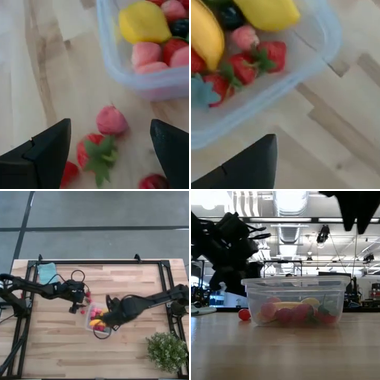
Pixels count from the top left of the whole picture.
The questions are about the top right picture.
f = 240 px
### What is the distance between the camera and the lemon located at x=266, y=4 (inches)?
8.8 inches.

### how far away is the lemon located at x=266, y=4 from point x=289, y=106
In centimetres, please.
11.0 centimetres.

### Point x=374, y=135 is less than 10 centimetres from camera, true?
No.

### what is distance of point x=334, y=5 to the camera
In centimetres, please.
26.6 centimetres.

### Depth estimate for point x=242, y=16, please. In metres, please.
0.244 metres.

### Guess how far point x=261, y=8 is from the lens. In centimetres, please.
22.6 centimetres.

